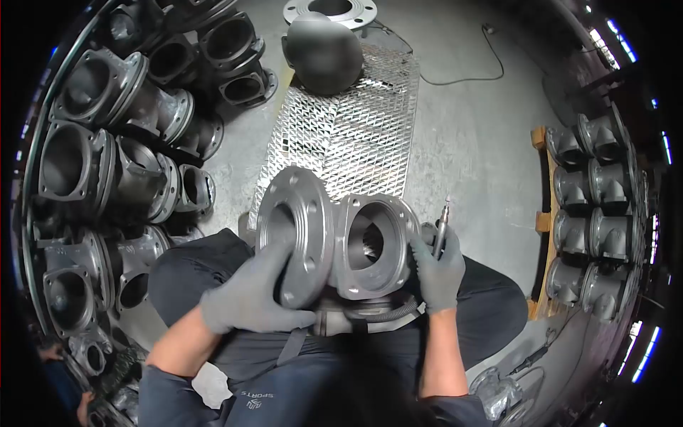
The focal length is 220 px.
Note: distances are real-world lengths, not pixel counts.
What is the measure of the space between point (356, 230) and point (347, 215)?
0.225 meters

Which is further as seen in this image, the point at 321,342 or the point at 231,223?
the point at 231,223

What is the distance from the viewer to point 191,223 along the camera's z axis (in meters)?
0.769

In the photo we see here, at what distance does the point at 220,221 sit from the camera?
0.757 m

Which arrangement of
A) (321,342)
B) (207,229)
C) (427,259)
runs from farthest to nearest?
1. (207,229)
2. (321,342)
3. (427,259)

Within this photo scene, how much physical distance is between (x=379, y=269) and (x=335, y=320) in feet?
1.655

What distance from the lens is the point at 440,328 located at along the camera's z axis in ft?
0.990

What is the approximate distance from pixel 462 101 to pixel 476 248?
69.3 centimetres

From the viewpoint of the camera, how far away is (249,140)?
2.469 feet

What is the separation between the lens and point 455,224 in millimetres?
783

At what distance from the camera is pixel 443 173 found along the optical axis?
0.789m

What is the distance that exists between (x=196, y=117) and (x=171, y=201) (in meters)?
0.333

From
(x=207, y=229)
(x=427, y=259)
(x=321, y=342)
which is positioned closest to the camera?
(x=427, y=259)

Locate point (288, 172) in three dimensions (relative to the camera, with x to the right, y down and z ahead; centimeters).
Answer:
(-8.4, -7.1, 31.7)

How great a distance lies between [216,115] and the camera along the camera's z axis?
71.9cm

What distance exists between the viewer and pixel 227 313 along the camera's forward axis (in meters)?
0.231

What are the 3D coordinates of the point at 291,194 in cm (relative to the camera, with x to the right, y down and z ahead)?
(-7.5, -3.6, 30.2)

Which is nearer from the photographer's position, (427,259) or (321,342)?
(427,259)

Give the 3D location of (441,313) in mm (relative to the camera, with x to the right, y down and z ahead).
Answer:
(161, 155, 310)

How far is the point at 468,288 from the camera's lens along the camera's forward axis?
0.402m

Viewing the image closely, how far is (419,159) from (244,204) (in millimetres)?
684

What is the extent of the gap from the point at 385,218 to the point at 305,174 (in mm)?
168
